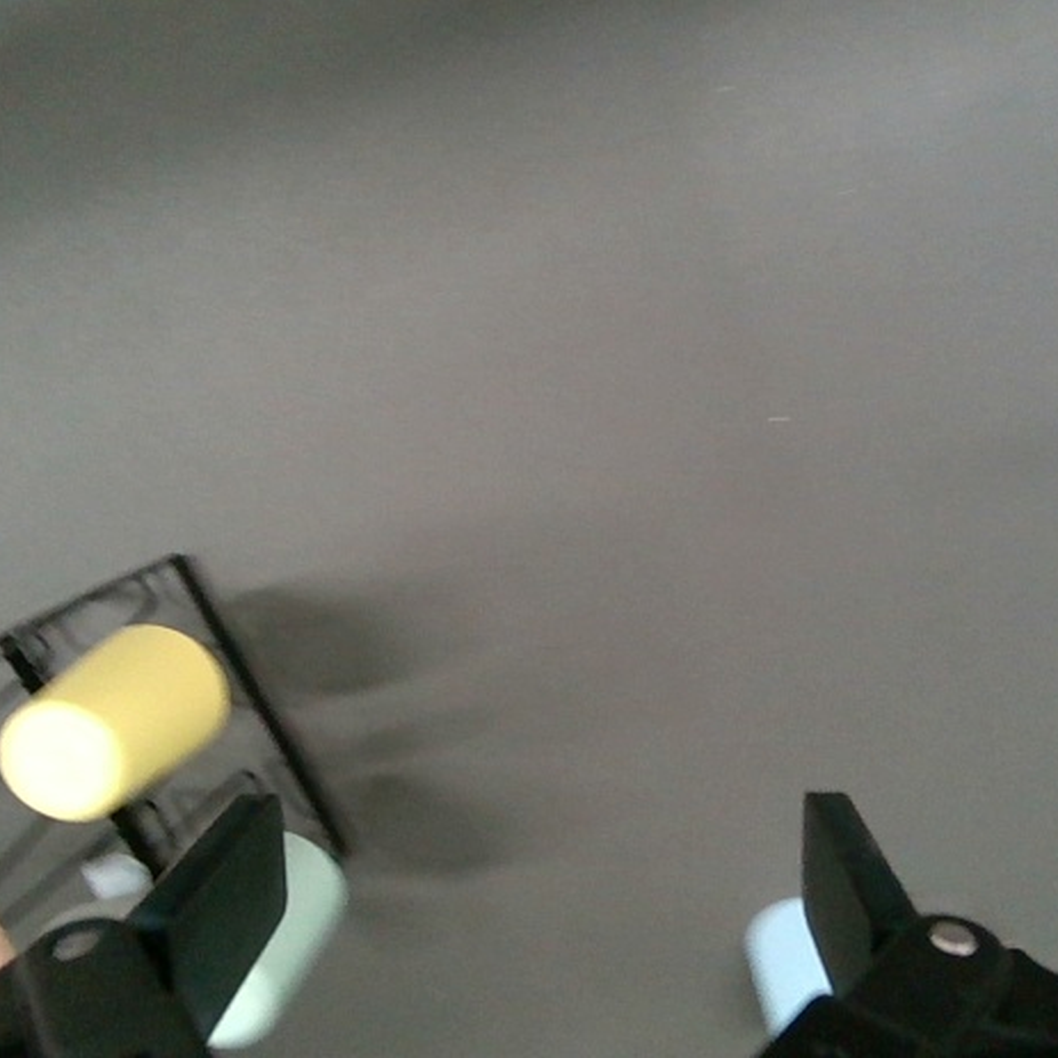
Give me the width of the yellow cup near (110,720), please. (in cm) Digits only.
6.9

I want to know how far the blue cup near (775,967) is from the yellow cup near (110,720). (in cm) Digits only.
41.1

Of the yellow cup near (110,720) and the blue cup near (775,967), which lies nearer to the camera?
yellow cup

